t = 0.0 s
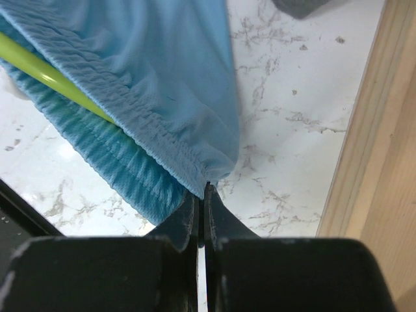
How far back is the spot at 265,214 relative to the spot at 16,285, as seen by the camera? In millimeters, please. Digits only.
267
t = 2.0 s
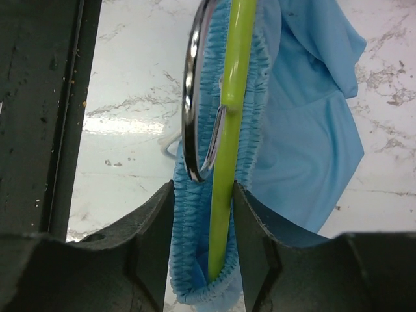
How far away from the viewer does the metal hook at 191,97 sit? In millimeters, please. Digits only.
92
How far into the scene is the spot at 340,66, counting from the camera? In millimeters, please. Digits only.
313
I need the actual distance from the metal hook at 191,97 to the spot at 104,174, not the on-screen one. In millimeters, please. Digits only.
241
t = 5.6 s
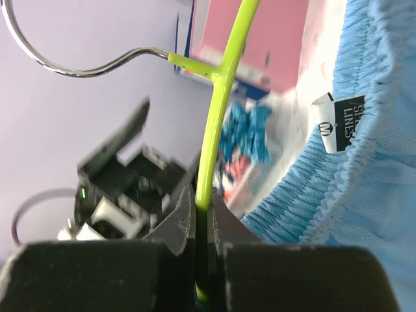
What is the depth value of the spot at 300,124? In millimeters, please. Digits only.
697
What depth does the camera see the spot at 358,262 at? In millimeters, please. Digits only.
33
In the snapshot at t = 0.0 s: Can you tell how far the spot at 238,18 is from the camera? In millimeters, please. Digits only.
269
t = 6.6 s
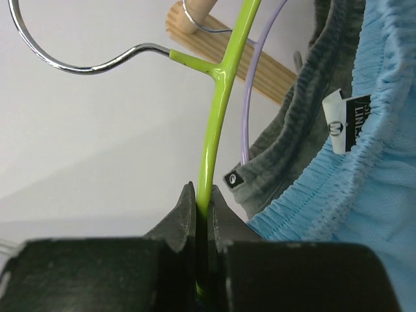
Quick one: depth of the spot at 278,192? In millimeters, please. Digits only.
246
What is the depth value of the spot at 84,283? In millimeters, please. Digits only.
32
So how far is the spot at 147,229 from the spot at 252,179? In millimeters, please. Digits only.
539
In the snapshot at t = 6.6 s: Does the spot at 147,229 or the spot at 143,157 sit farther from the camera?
spot at 147,229
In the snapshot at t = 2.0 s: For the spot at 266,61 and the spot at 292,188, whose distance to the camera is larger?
spot at 292,188
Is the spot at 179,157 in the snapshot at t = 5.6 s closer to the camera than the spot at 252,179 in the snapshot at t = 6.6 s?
No.
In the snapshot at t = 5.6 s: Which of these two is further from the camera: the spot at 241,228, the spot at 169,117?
spot at 169,117
